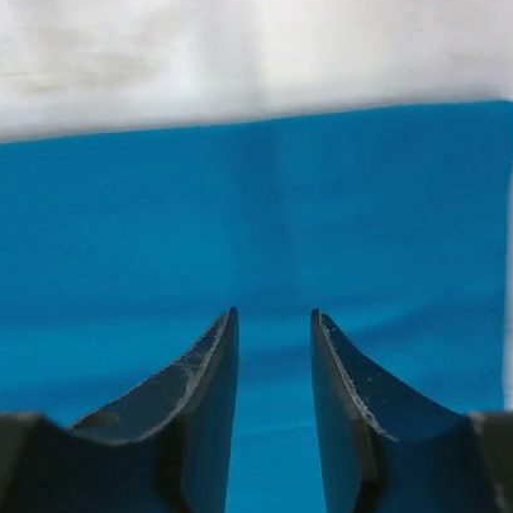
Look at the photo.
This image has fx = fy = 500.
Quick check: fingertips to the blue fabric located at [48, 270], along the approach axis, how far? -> 1.1 inches
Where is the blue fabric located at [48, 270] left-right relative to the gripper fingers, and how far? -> Left by 3.1 inches
